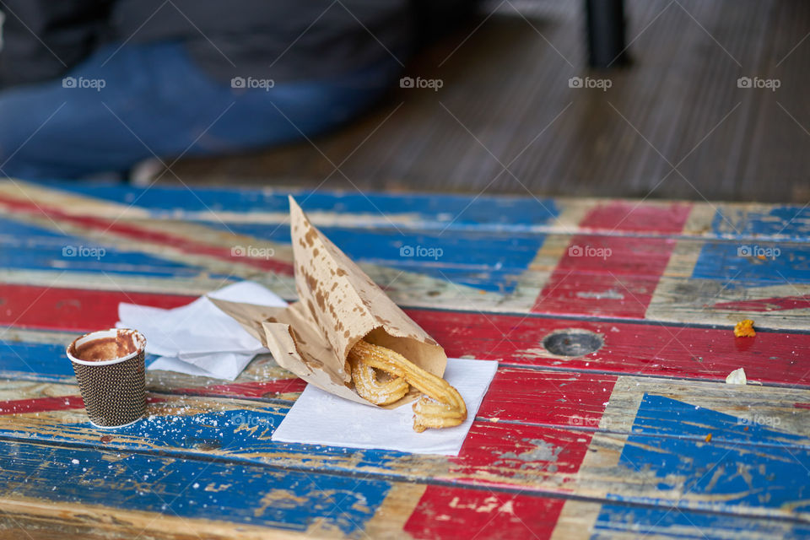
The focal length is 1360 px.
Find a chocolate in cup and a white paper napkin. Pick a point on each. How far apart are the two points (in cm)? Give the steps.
Chocolate in cup: at (110, 375), depth ≈ 101.2 cm
White paper napkin: at (381, 422), depth ≈ 100.2 cm
Offset in the image plane ≈ 20.4 cm
Depth offset = 101.2 − 100.2 = 1.0 cm
Total distance = √(offset in the image plane² + depth offset²) = √(20.4² + 1.0²) = 20.4 cm
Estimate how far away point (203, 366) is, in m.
1.093
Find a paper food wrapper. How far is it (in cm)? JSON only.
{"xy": [332, 316], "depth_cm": 106.7}
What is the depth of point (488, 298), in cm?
116.9
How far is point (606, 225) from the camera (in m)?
1.272
